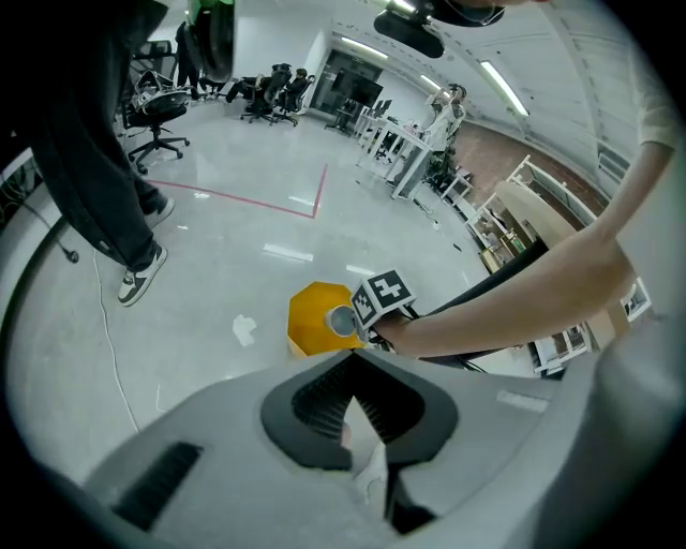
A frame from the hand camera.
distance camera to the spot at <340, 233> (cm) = 107.1
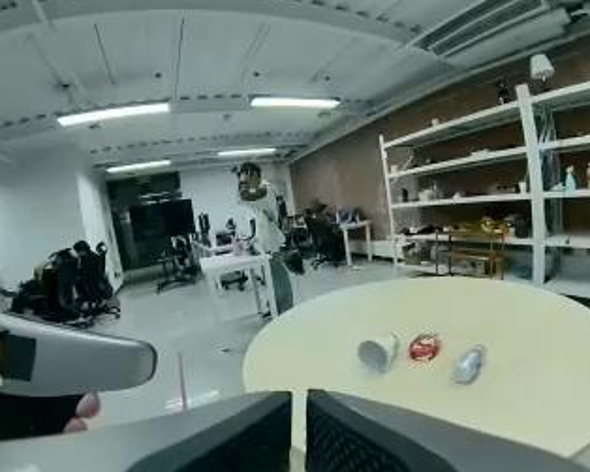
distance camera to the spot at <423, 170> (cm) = 318.3
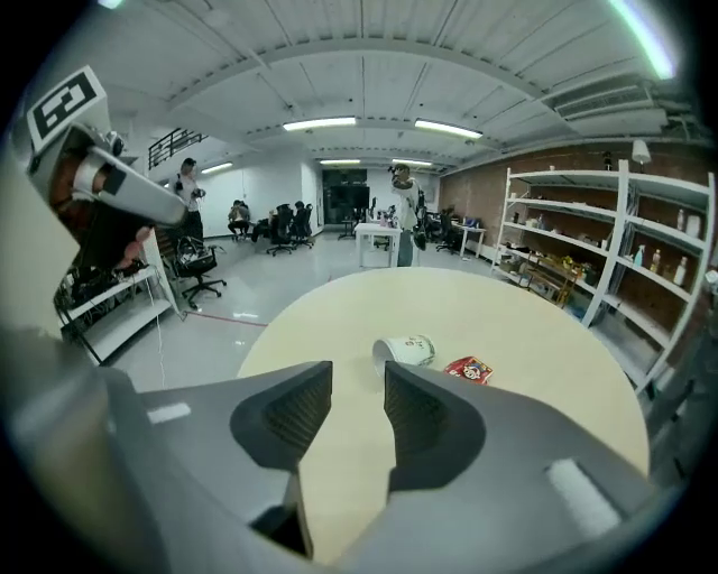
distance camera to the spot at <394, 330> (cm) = 38.4
